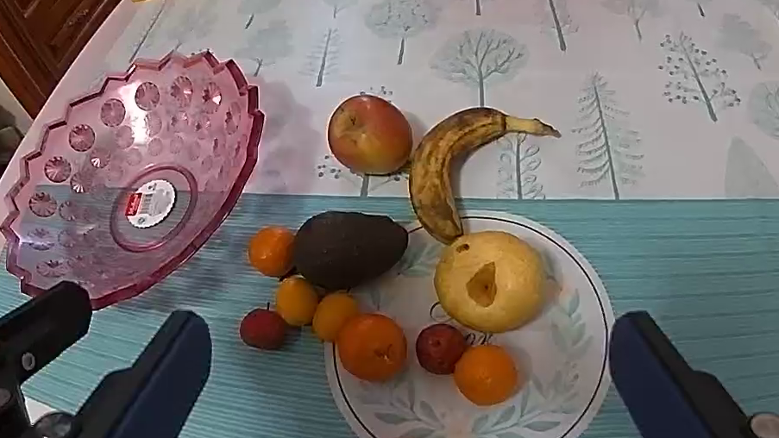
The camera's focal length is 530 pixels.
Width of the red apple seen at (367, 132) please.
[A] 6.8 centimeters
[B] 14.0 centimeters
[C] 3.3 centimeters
[A]
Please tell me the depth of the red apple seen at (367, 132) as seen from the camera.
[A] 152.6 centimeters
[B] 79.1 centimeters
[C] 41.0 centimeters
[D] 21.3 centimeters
[C]
